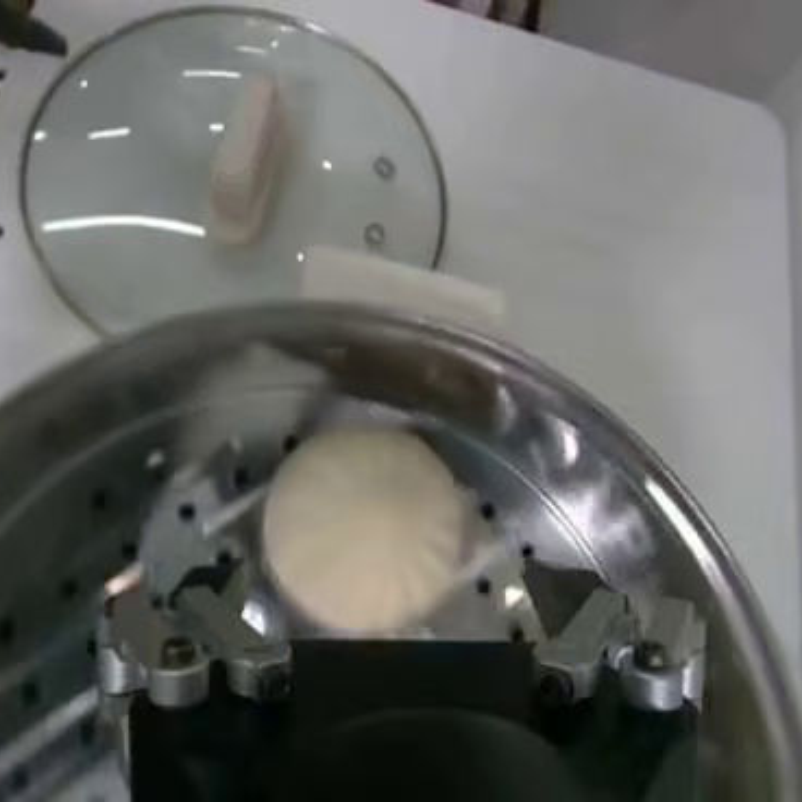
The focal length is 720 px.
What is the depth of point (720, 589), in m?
0.235
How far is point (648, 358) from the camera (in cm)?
50.5
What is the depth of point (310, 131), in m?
0.503
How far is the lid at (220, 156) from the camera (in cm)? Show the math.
Actual size ≈ 27.7 cm
Endpoints: (22, 194), (418, 119)
Size in pixels = √((418 − 22)² + (194 − 119)²) = 403 px
Distance from the camera = focal length × actual size ÷ size in pixels = 720 × 27.7 ÷ 403 = 49.5 cm
